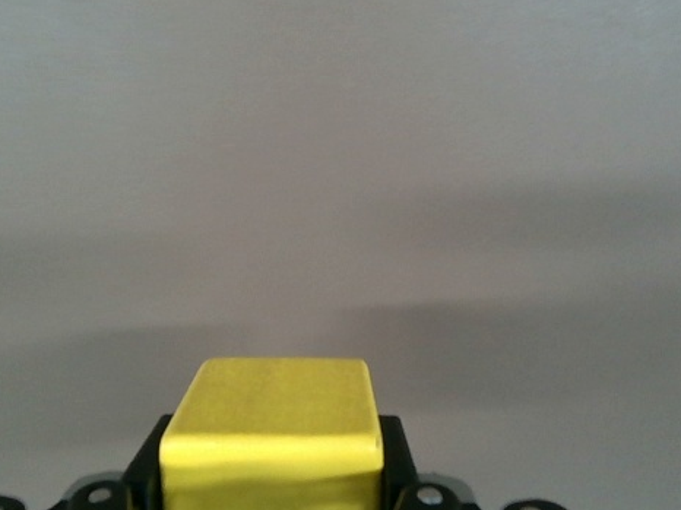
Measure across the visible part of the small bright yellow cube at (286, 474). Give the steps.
Physical size ≈ 4.9 cm
Endpoints: (162, 474), (380, 474)
Apparent size = 380 − 162 = 218 px
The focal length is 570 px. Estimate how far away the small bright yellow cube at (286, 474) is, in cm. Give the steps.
Distance = focal length × physical size ÷ apparent size = 570 × 4.9 ÷ 218 = 12.8 cm
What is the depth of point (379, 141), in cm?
25.1
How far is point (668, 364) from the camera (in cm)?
28.3
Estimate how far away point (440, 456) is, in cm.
29.0
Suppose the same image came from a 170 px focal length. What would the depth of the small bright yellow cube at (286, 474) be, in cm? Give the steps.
Distance = focal length × physical size ÷ apparent size = 170 × 4.9 ÷ 218 = 3.8 cm
